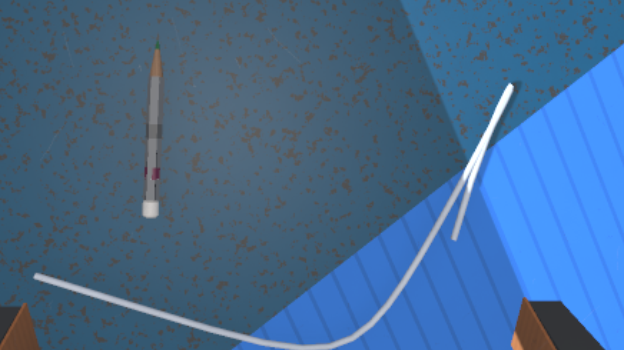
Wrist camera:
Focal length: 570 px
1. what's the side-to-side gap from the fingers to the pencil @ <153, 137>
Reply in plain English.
Around 6.3 cm to the left.
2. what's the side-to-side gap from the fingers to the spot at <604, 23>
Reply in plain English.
Around 18.3 cm to the right.
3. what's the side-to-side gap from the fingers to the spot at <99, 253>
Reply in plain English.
Around 9.5 cm to the left.
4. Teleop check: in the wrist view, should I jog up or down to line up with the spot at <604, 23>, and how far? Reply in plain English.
0.9 cm up in the tool frame.
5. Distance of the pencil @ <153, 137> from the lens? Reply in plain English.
Estimated at 29.6 cm.
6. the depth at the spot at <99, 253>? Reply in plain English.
Close to 30.7 cm.
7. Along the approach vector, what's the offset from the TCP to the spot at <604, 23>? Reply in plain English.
Roughly 21.9 cm.
